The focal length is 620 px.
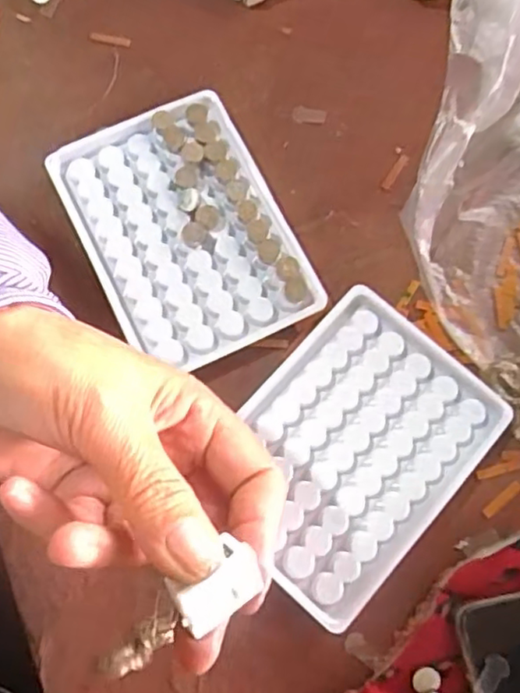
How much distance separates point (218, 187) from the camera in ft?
1.022

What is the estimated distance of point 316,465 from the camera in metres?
0.280

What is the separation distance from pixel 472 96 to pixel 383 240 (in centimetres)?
7.5

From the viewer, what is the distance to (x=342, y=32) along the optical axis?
36.1 centimetres

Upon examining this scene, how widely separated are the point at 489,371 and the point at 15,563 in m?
0.237

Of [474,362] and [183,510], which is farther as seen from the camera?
[474,362]

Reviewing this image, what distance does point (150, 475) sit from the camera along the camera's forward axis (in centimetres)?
18.8

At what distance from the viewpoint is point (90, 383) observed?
195mm

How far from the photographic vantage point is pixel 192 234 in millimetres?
304

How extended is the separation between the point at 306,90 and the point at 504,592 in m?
0.268

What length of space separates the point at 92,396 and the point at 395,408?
0.155 m

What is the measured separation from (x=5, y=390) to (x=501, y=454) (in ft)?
0.731

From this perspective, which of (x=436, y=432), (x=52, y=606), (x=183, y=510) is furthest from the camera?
(x=436, y=432)

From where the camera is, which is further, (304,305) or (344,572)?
(304,305)

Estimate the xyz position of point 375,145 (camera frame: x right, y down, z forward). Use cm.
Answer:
(6.0, -10.7, 34.3)

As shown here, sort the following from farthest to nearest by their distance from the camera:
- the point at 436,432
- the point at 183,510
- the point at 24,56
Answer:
the point at 24,56 > the point at 436,432 > the point at 183,510

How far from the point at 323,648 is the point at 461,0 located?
1.007 feet

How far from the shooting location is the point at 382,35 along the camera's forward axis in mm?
363

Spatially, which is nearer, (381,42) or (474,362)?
(474,362)

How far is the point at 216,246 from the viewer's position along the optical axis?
305 mm

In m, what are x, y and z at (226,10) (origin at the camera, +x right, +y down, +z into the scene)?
(-0.020, -0.188, 0.357)

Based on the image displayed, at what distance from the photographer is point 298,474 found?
280 millimetres

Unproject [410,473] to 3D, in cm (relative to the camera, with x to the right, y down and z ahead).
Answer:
(6.7, 5.8, 28.5)
